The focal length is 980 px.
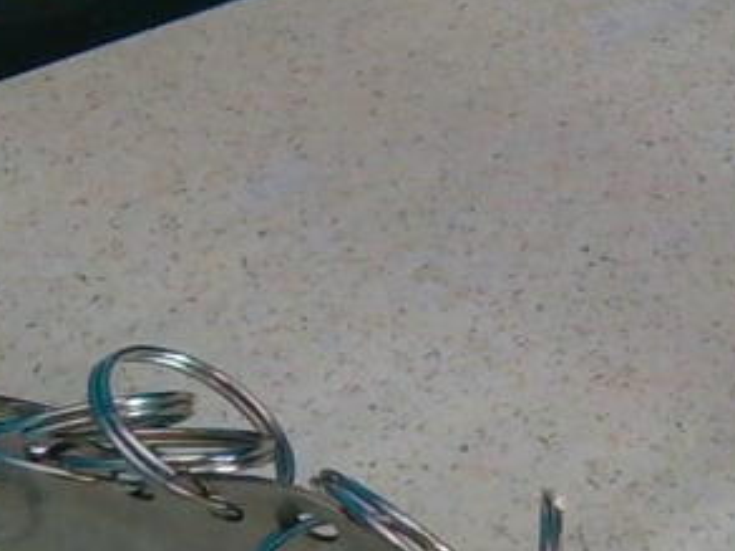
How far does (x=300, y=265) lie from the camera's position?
0.41 meters

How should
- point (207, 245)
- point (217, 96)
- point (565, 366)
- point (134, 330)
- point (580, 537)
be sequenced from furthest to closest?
point (217, 96)
point (207, 245)
point (134, 330)
point (565, 366)
point (580, 537)

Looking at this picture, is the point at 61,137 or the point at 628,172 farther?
the point at 61,137

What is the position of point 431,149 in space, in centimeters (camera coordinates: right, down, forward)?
(3.1, -5.7, 45.4)

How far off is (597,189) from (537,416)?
127mm

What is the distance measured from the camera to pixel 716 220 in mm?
408

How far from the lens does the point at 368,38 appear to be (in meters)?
0.52

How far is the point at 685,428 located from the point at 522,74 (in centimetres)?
22.1

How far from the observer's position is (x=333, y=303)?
392mm

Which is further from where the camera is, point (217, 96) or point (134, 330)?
point (217, 96)

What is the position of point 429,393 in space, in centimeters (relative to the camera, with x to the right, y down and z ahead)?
(2.3, 4.3, 35.7)

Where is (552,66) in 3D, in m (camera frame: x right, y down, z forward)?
(0.094, -0.105, 0.492)

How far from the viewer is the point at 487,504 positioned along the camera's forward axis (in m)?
0.32

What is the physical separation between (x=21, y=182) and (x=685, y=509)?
31.4cm

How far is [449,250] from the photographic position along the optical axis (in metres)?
0.41

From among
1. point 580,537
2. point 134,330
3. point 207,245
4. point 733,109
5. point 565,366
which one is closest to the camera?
point 580,537

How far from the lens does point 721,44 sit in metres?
0.50

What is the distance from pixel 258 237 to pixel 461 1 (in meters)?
0.20

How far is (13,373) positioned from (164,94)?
17.0cm

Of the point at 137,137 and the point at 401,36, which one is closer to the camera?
the point at 137,137

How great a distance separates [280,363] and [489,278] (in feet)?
0.29

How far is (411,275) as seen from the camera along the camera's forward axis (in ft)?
1.31

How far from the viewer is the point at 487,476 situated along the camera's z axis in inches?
12.99
